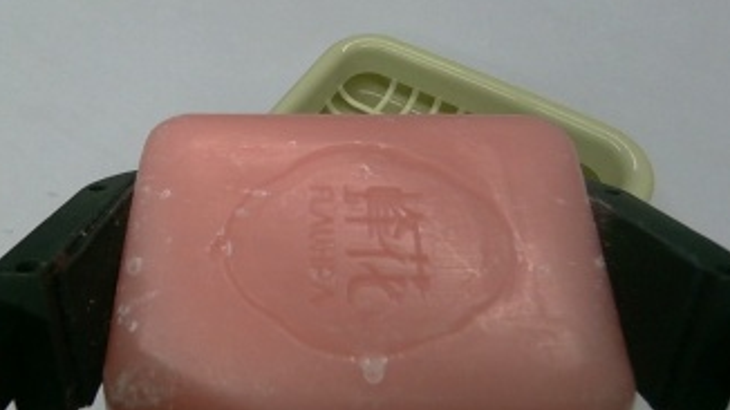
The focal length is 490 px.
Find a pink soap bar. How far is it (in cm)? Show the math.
Pixel: (363, 296)
Opposite edges: (119, 275), (605, 275)
Size in pixels = 605 - 119 = 486 px
Actual size: about 7.2 cm
Depth = focal length * actual size / size in pixels = 490 * 7.2 / 486 = 7.3 cm
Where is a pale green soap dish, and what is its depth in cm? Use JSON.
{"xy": [375, 75], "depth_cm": 19.9}
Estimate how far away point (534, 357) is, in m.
0.064
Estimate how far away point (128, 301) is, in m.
0.069
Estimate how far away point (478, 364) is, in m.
0.064
